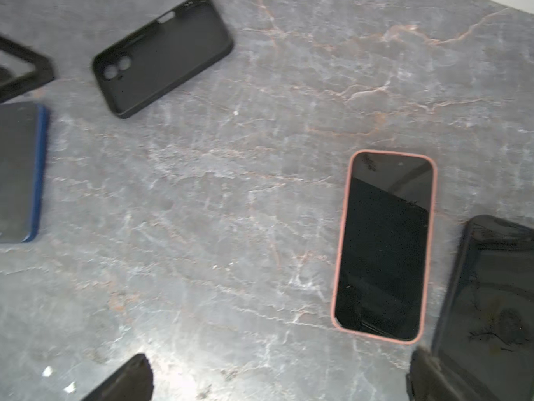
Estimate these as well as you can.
Suppose the pink-cased phone @ (386,246) and the black phone @ (502,302) switched positions. On which side of the black phone @ (502,302) would the pink-cased phone @ (386,246) then be, right or left?
A. left
B. right
B
Seen through the front of a slide of this image, which side holds the black phone @ (502,302), left or right?
A. right
B. left
A
